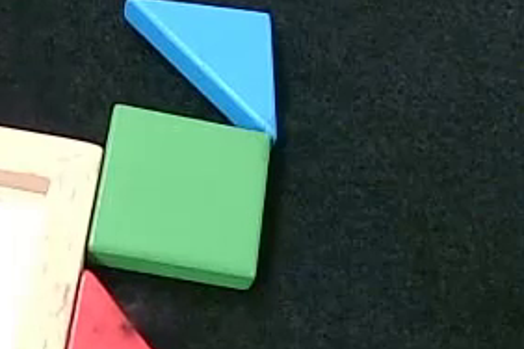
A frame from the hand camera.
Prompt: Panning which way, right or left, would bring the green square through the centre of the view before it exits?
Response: left

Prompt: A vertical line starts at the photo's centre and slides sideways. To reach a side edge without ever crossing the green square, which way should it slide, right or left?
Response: right

